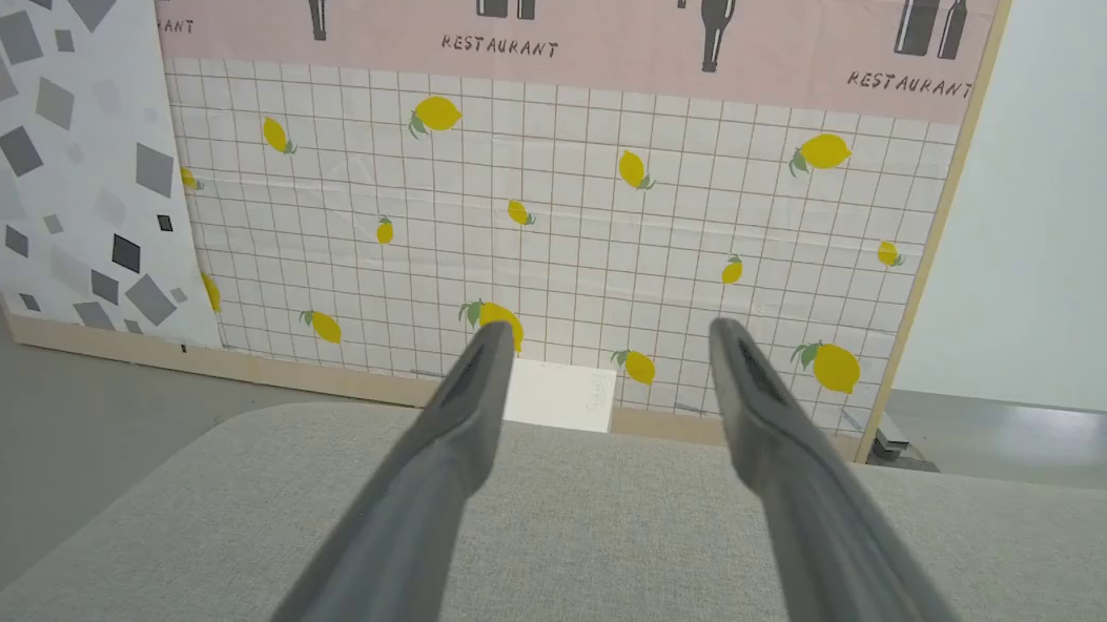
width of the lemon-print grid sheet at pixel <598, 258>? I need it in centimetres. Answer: about 46.2 centimetres
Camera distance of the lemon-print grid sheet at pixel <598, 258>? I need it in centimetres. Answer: about 86.0 centimetres
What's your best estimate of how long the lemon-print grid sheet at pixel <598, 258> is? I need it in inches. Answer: about 48.8 inches
